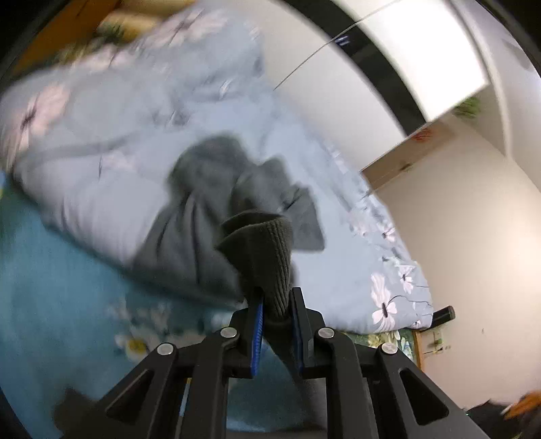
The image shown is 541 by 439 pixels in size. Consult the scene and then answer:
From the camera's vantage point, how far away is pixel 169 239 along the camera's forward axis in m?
0.236

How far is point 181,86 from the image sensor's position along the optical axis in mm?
372

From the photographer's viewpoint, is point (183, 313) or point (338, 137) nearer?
point (183, 313)

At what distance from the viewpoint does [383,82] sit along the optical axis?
98.7cm

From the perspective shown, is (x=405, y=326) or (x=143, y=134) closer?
(x=143, y=134)

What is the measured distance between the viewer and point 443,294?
1400mm

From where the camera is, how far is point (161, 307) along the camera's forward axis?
0.802ft

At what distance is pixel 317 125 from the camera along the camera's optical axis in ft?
4.327

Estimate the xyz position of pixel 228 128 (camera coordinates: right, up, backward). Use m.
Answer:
(-0.119, 0.272, -0.488)

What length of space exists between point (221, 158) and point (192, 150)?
0.057m

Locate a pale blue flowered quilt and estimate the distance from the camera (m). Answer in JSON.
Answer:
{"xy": [101, 189], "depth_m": 0.209}

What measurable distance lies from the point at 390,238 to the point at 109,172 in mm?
1162

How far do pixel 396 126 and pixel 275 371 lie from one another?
1.699m

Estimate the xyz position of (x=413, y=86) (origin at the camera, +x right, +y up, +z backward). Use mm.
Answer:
(1002, 1040, -947)

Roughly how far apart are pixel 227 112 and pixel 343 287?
1.931 ft

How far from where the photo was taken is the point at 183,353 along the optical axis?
2.56 inches

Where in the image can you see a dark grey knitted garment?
(260, 250)

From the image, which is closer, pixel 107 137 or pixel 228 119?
pixel 107 137

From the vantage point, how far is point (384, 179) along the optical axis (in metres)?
2.478

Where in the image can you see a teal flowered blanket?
[51, 287]
